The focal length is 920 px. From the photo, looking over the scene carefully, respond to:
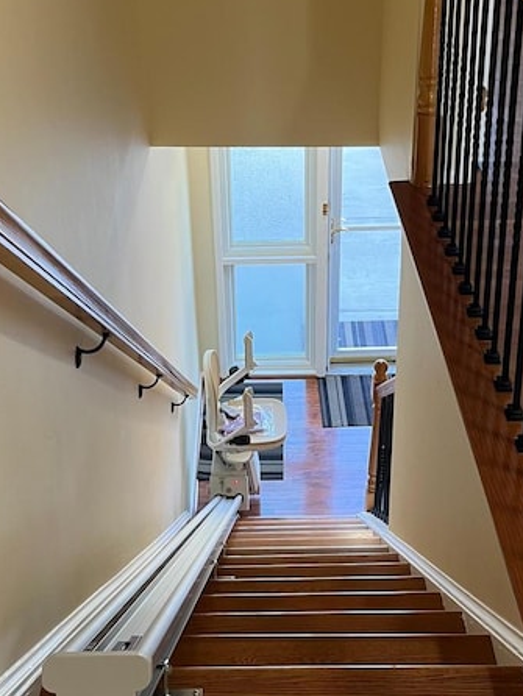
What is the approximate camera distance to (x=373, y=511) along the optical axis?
6211 millimetres

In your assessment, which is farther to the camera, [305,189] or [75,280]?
[305,189]

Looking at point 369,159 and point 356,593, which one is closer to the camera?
point 356,593

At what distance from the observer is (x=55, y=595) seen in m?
2.13

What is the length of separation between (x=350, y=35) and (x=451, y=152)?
128cm

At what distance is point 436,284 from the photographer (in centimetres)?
265

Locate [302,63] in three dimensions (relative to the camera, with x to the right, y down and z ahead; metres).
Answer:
(0.18, -1.25, 3.90)

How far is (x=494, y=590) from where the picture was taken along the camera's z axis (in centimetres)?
219

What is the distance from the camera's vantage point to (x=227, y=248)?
721cm

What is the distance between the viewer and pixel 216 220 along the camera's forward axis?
23.0 feet

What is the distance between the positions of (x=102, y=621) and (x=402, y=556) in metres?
1.77

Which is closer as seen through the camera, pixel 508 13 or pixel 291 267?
pixel 508 13

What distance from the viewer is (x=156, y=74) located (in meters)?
3.92

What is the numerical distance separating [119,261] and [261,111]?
1043 mm

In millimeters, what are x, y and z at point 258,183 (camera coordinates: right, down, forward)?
(-24, -1273, 6981)

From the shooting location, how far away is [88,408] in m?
2.67

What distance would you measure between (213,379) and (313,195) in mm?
1772

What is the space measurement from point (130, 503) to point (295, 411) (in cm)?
399

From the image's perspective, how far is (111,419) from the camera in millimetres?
3103

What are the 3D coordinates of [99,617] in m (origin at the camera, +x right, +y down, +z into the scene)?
(-0.38, 0.62, 2.26)

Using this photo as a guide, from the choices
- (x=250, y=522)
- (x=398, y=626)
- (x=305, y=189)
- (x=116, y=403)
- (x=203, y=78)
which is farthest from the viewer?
(x=305, y=189)

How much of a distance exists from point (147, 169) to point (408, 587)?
2193 millimetres

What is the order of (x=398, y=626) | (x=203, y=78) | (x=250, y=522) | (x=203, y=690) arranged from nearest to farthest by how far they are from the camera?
(x=203, y=690) < (x=398, y=626) < (x=203, y=78) < (x=250, y=522)
